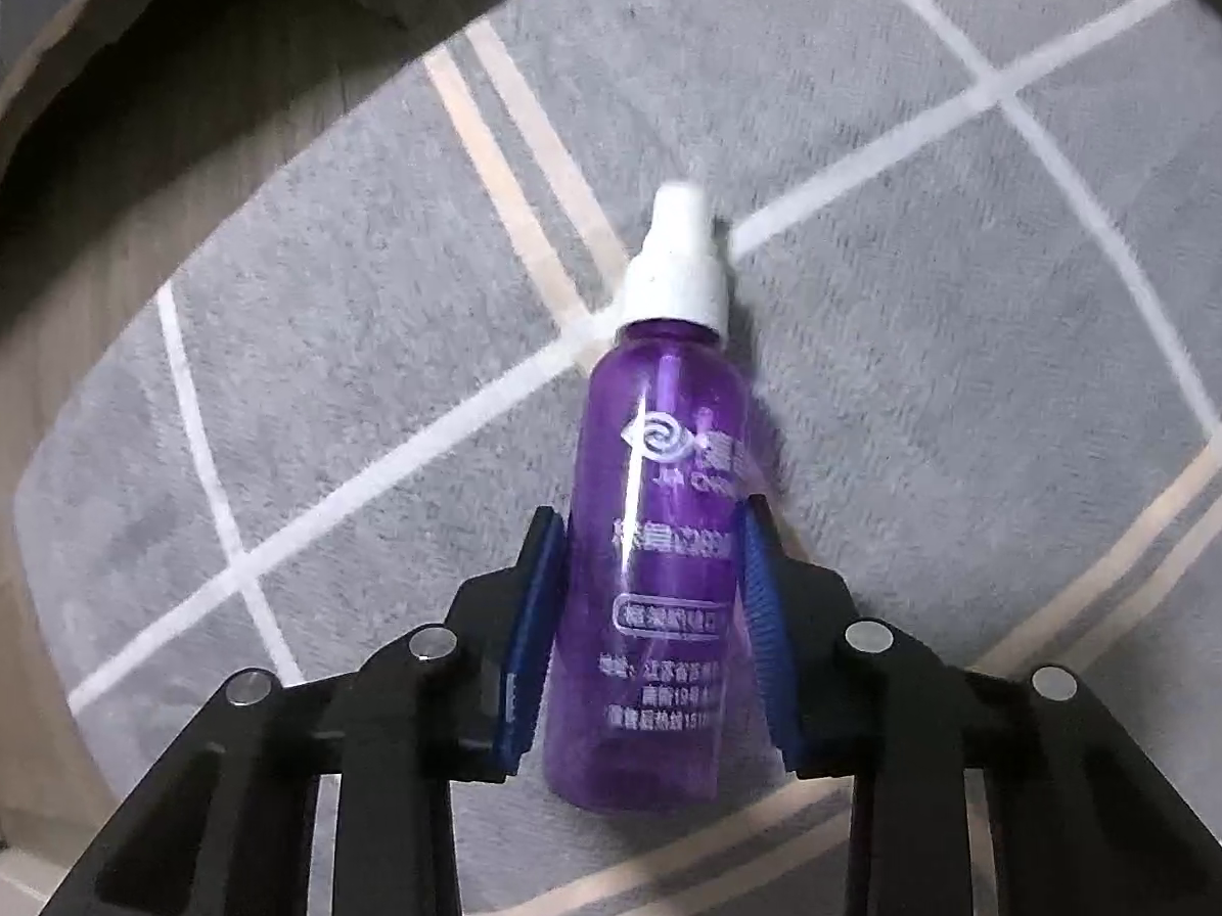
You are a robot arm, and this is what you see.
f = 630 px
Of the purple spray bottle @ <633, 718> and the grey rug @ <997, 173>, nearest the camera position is the purple spray bottle.
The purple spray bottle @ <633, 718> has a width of 28mm.
